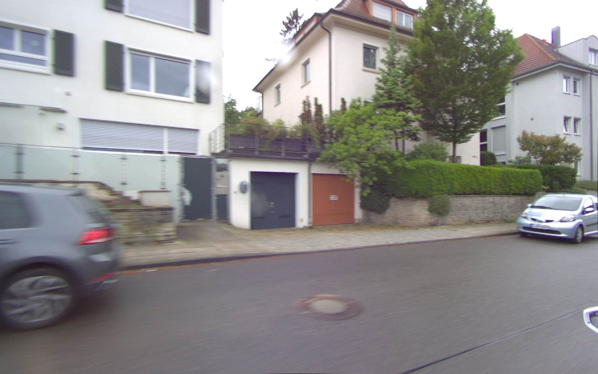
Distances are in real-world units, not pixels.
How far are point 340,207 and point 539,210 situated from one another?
7.15m

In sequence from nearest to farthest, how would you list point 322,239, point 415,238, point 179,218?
point 322,239 → point 415,238 → point 179,218

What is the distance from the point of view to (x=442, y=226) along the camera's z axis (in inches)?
450

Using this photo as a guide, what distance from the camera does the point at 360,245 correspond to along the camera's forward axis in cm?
772

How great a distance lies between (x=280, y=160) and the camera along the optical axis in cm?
1220

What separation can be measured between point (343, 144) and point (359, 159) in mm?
1065

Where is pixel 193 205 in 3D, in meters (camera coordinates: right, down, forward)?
(-3.67, 0.52, 10.46)

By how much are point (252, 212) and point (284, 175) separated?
78.5 inches

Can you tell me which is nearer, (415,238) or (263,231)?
(415,238)

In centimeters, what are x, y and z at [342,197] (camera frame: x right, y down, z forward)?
(188, 37, 1393)

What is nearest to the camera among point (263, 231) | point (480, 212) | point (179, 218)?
point (263, 231)

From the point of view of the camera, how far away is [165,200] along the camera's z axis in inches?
319

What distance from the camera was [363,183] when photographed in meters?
14.0

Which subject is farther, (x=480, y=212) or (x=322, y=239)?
(x=480, y=212)

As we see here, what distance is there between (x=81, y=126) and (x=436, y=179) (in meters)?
13.5

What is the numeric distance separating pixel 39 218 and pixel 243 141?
8.65 m

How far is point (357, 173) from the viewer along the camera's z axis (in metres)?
14.2

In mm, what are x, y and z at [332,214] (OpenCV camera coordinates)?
(1374, 1066, 13618)

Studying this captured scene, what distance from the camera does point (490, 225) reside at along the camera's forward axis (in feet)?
37.6

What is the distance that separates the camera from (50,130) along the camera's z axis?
10.6m

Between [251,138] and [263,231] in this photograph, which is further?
[251,138]

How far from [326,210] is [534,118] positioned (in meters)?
19.6

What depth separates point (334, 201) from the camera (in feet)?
45.0
